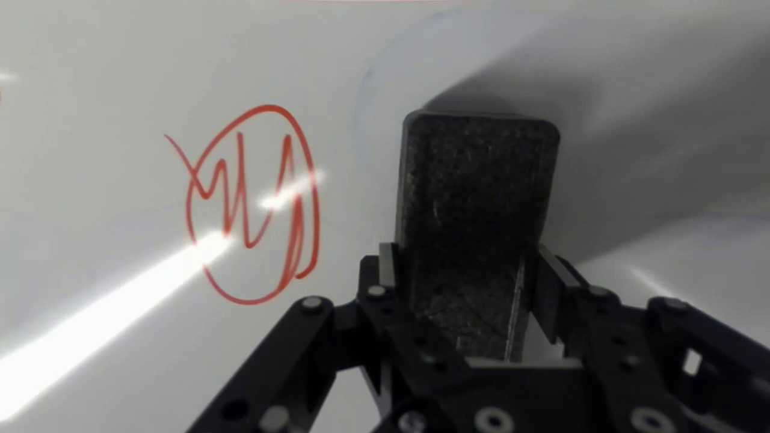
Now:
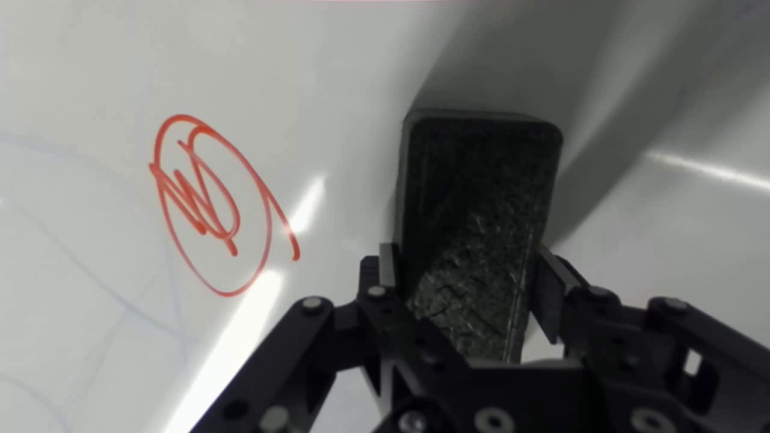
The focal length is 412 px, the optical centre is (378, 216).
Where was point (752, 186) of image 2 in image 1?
hidden
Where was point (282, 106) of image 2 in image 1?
out of view
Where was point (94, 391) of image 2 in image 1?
out of view
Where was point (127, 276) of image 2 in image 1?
out of view
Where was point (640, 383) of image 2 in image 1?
on the gripper
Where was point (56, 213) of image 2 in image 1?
out of view
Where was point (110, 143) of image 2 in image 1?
out of view
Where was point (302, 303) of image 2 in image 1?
on the gripper
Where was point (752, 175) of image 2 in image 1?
hidden
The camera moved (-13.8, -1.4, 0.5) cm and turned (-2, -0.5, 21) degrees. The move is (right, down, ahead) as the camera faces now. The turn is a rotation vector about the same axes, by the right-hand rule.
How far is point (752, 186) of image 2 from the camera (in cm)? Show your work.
Same point in image 1: hidden, so can't triangulate
Depth ≈ 16.3 cm
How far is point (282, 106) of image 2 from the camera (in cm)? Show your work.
Same point in image 1: out of view, so can't triangulate
Depth ≈ 15.6 cm
